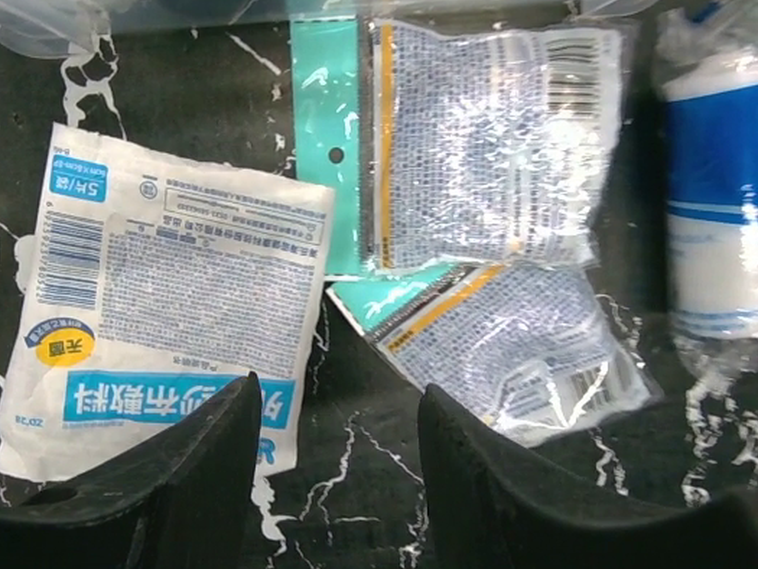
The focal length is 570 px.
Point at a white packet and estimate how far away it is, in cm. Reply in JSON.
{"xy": [178, 275], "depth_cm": 16.9}
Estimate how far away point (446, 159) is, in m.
0.168
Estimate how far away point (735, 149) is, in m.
0.156
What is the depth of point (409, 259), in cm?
17.7
